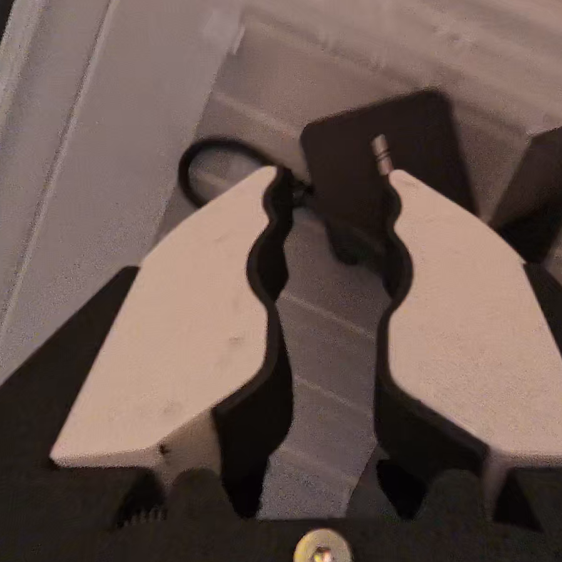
ok so pixel 527,26 and pixel 374,144, which one is further away from the camera in this shot
Return JSON. Answer: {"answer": "pixel 374,144"}
What's the distance from my viewpoint to pixel 188,74, in centimetres? Roughly is fine. Return JSON. Answer: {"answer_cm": 19}
Guess how far pixel 89,71 is from the lens. Measure in centimetres. Roughly is fine. Return JSON. Answer: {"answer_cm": 14}
